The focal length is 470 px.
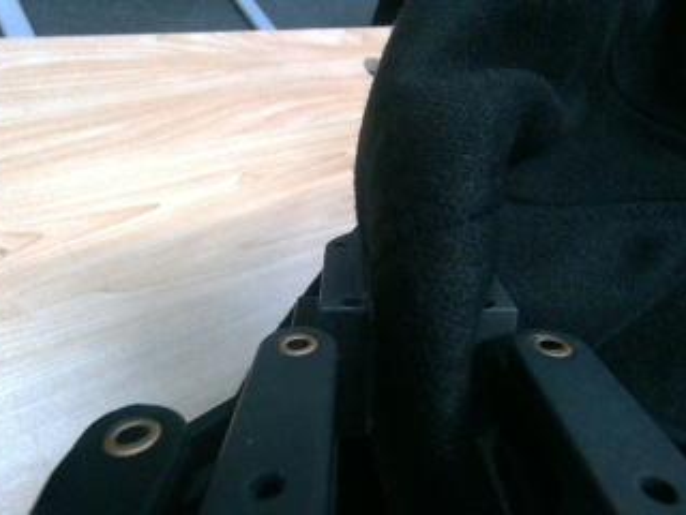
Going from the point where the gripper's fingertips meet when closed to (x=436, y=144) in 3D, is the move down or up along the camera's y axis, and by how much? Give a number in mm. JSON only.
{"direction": "up", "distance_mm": 27}

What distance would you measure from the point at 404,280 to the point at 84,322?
0.237 meters

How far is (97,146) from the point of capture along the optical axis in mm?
333

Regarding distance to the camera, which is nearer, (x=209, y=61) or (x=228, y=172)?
(x=228, y=172)

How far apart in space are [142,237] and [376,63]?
35.8 cm

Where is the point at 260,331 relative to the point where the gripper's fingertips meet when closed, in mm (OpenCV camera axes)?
(-63, 38, 177)

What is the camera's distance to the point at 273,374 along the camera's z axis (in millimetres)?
67

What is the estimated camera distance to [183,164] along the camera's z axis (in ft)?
1.148

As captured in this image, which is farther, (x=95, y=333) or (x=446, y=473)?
(x=95, y=333)

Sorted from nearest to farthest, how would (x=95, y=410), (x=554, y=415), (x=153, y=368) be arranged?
(x=554, y=415) → (x=95, y=410) → (x=153, y=368)

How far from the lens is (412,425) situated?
0.247ft

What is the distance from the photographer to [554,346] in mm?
75

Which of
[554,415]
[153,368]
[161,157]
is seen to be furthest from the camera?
[161,157]

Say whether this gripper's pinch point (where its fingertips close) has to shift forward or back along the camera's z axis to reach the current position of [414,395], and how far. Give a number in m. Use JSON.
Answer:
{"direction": "back", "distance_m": 0.038}

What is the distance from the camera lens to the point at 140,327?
26.7 centimetres

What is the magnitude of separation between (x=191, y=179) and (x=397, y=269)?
296 mm

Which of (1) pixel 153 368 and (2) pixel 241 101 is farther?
(2) pixel 241 101

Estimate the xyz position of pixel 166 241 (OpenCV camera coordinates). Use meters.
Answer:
(-0.115, -0.011, 0.306)

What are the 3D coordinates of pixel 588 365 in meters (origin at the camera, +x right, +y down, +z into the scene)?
(0.037, 0.016, 0.068)

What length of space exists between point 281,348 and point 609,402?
4.7cm

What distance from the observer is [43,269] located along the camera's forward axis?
10.57 inches

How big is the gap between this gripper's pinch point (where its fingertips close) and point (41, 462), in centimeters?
20.1

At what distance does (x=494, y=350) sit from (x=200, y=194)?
294 millimetres

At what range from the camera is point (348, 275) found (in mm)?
95

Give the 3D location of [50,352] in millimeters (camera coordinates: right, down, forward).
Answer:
(-152, 50, 244)

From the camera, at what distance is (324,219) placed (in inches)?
14.39

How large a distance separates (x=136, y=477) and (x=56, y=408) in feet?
0.714
